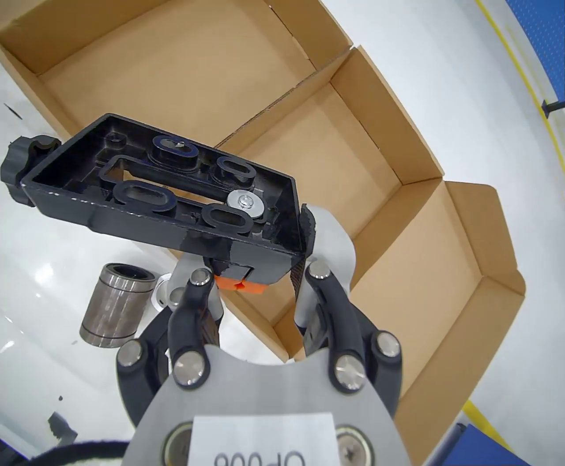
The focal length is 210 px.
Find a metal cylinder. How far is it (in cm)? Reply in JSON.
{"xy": [122, 290], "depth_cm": 19.5}
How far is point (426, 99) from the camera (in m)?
0.398
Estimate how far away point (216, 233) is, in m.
0.086
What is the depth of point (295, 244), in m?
0.107
